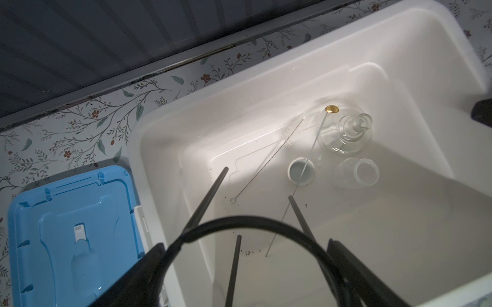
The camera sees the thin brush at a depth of 31.8 cm.
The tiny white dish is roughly 4.2 cm across.
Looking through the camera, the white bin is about 16.1 cm away.
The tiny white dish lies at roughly 28.4 cm from the camera.
